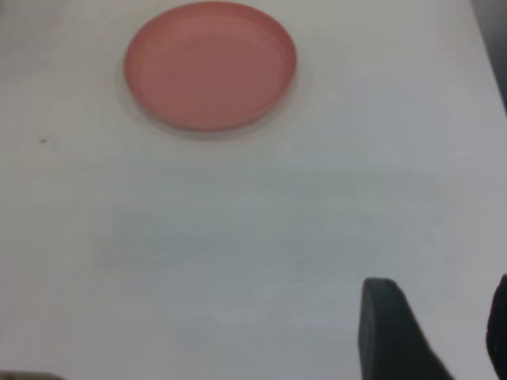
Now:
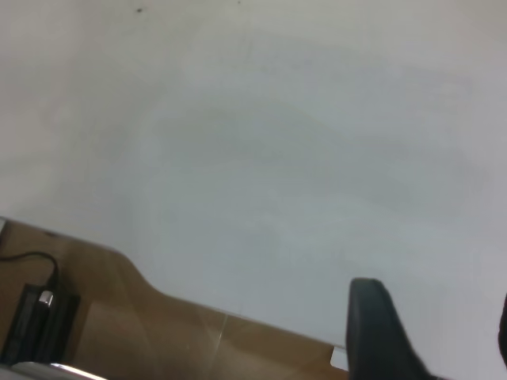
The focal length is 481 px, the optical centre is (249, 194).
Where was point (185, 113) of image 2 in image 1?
[102, 220]
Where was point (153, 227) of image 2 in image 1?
[84, 337]
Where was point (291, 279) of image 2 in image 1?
[231, 356]
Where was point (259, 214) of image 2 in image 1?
[188, 299]
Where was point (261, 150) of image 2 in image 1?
[180, 239]
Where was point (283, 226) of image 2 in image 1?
[214, 305]
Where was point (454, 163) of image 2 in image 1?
[354, 215]
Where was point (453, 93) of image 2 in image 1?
[338, 157]
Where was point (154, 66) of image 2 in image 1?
[66, 183]
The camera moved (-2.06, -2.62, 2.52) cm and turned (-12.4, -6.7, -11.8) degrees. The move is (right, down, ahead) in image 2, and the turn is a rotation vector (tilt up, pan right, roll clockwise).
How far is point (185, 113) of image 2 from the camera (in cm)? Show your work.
In image 1: (102, 220)
Lens distortion: small
Without the rotation = (102, 220) rotated by (12.4, 6.7, 11.8) degrees = (168, 92)
Parallax in y = 92 - 113 = -21 px
Pixels from centre = 92 - 194 = -102 px
Depth = (focal length * move down - pixels from centre * move ahead) / parallax = (481 * (-2.62) - (-102) * 2.52) / (-21) = (-1260.22 - (-257.04)) / (-21) = -1003.18 / (-21) = 47.8 cm
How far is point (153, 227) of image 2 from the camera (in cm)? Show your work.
In image 1: (84, 337)
Lens distortion: small
Without the rotation = (84, 337) rotated by (12.4, 6.7, 11.8) degrees = (135, 198)
Parallax in y = 198 - 227 = -29 px
Pixels from centre = 198 - 194 = 4 px
Depth = (focal length * move down - pixels from centre * move ahead) / parallax = (481 * (-2.62) - 4 * 2.52) / (-29) = (-1260.22 - 10.08) / (-29) = -1270.3 / (-29) = 43.8 cm
